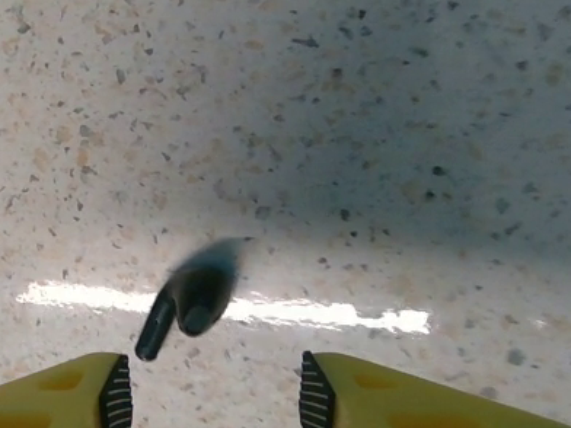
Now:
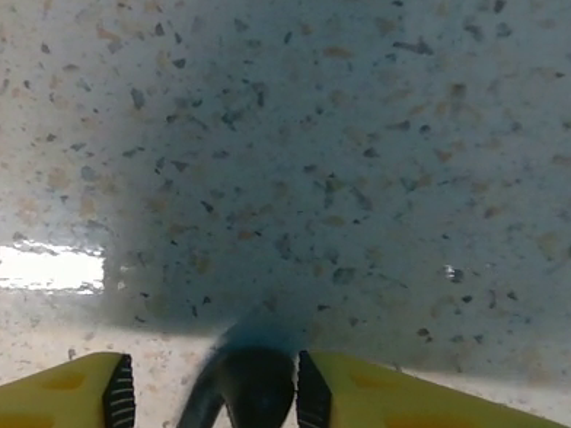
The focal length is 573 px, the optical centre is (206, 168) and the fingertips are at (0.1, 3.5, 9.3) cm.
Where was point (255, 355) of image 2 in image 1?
[199, 274]
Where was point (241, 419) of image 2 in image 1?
[180, 316]
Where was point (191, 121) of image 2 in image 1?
[156, 93]
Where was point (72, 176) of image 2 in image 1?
[73, 132]
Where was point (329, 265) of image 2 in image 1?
[252, 204]
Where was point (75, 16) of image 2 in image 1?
[81, 18]
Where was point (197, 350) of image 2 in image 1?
[157, 272]
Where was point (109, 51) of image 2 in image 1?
[103, 43]
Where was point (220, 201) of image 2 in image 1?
[175, 153]
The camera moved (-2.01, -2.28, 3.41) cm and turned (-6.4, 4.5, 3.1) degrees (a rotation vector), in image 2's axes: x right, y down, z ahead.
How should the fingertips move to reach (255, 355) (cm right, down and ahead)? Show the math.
Match in image 1: (199, 274)
Lens distortion: small
Without the rotation = (199, 274) rotated by (6.4, -4.5, -3.1) degrees = (158, 211)
Disparity in y = 211 - 355 = -144 px
Pixels from centre = 211 - 168 = 43 px
Depth = (focal length * move down - pixels from centre * move ahead) / disparity = (573 * (-2.28) - 43 * 3.41) / (-144) = (-1306.44 - 146.63) / (-144) = -1453.07 / (-144) = 10.1 cm
Right of the camera = (x - centre x) * depth / focal length = (255 - 206) * 10.1 / 573 = 0.9 cm
Down from the camera = (y - centre y) * depth / focal length = (355 - 168) * 10.1 / 573 = 3.3 cm
From the fingertips = (right, down, depth) - fingertips = (0.9, 3.3, 10.1) - (0.1, 3.5, 9.3) = (0.8, -0.2, 0.8) cm
Is that point where the fingertips would close? maybe
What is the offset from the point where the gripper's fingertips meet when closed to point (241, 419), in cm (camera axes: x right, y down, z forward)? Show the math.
Match in image 1: (180, 316)
Lens distortion: small
Without the rotation = (180, 316) rotated by (6.4, -4.5, -3.1) degrees = (142, 252)
Disparity in y = 252 - 419 = -167 px
Pixels from centre = 252 - 168 = 84 px
Depth = (focal length * move down - pixels from centre * move ahead) / disparity = (573 * (-2.28) - 84 * 3.41) / (-167) = (-1306.44 - 286.44) / (-167) = -1592.88 / (-167) = 9.5 cm
Right of the camera = (x - centre x) * depth / focal length = (241 - 206) * 9.5 / 573 = 0.6 cm
Down from the camera = (y - centre y) * depth / focal length = (419 - 168) * 9.5 / 573 = 4.2 cm
From the fingertips = (right, down, depth) - fingertips = (0.6, 4.2, 9.5) - (0.1, 3.5, 9.3) = (0.5, 0.7, 0.2) cm
Is that point where the fingertips would close? yes
